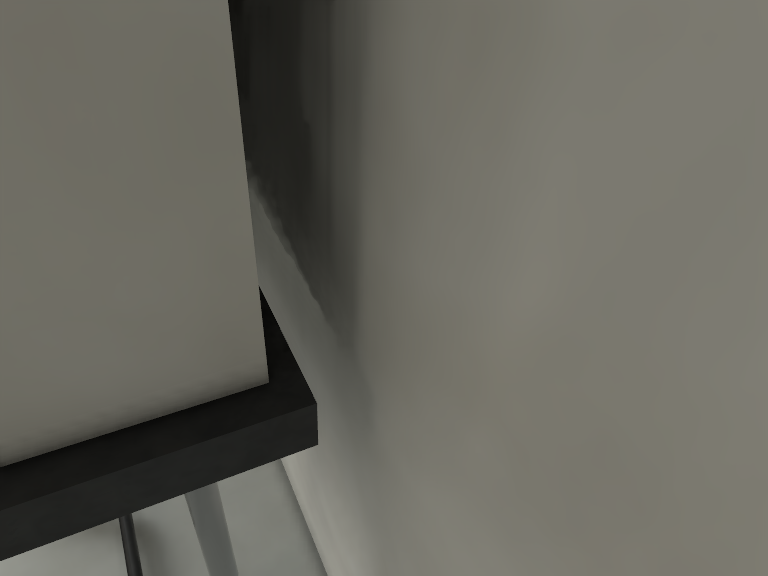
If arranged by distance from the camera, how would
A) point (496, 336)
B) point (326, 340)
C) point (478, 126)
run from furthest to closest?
point (326, 340) → point (496, 336) → point (478, 126)

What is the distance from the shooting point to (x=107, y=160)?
44.7 cm

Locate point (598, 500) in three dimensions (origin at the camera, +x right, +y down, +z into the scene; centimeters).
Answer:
(13.5, 13.3, 37.1)

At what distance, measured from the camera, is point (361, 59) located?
20.61 inches

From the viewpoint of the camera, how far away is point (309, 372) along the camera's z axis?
3.382 feet

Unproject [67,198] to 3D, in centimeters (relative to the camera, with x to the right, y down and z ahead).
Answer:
(-24.2, -6.8, 45.1)

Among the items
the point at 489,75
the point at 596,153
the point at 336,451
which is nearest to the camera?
the point at 596,153

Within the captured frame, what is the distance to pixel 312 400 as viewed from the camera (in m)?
0.668

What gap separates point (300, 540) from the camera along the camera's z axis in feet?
4.794

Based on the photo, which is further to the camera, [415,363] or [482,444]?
[415,363]

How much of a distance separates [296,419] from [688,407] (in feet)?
1.515

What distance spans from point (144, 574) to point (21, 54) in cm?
133.2

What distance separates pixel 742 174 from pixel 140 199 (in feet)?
1.373

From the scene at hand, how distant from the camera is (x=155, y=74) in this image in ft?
1.393

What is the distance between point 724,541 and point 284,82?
26.11 inches

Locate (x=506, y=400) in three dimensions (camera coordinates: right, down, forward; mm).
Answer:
(92, 84, 443)

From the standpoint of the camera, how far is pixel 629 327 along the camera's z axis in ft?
1.015

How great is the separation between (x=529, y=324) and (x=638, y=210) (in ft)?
0.412

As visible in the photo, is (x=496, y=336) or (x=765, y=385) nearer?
(x=765, y=385)

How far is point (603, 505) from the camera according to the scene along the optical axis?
14.46 inches

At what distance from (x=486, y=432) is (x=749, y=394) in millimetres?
252

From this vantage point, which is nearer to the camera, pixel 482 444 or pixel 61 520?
pixel 482 444

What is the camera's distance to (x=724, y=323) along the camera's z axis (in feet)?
0.844
